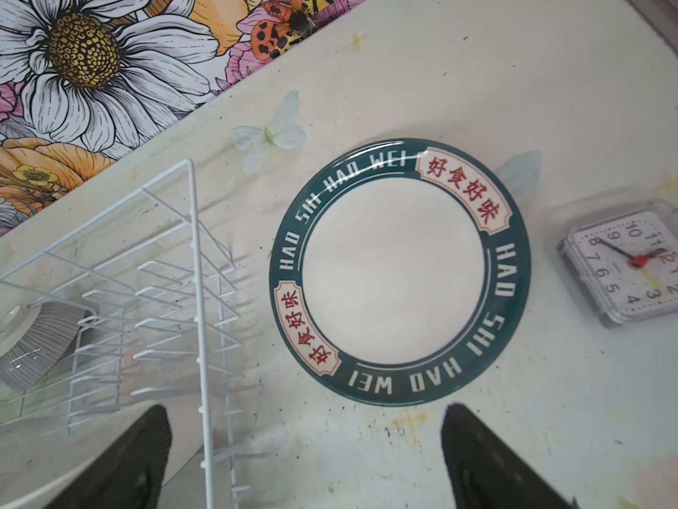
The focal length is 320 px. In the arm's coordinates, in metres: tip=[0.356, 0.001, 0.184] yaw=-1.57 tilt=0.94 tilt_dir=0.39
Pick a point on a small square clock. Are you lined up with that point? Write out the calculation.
Small square clock: at (647, 269)
Spot straight below the gripper: (402, 395)
Error right in the picture ≈ 0.144 m
Error up in the picture ≈ 0.065 m
Picture right, in the arm's axes = (cos(yaw), sin(yaw)) = (cos(-1.57), sin(-1.57)) = (0.001, -1.000)
Picture up, in the arm's axes = (-sin(yaw), cos(yaw)) = (1.000, 0.001)
Move = error right × picture right + error up × picture up = 0.144 × (0.001, -1.000) + 0.065 × (1.000, 0.001) = (0.065, -0.144) m
New position = tip + move = (0.356, 0.001) + (0.065, -0.144) = (0.421, -0.143) m
Distance to move = √(0.065² + (-0.144)²) = 0.158 m
Lined up (within 0.02 m)? 0.158 ≥ 0.02, so no
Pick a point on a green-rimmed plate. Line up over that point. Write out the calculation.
Green-rimmed plate: at (402, 259)
Spot straight below the gripper: (402, 395)
Error right in the picture ≈ 0.005 m
Error up in the picture ≈ 0.096 m
Picture right, in the arm's axes = (cos(yaw), sin(yaw)) = (cos(-1.57), sin(-1.57)) = (0.001, -1.000)
Picture up, in the arm's axes = (-sin(yaw), cos(yaw)) = (1.000, 0.001)
Move = error right × picture right + error up × picture up = 0.005 × (0.001, -1.000) + 0.096 × (1.000, 0.001) = (0.096, -0.005) m
New position = tip + move = (0.356, 0.001) + (0.096, -0.005) = (0.452, -0.004) m
Distance to move = √(0.096² + (-0.005)²) = 0.096 m
Lined up before the move (within 0.02 m)? 0.096 ≥ 0.02, so no
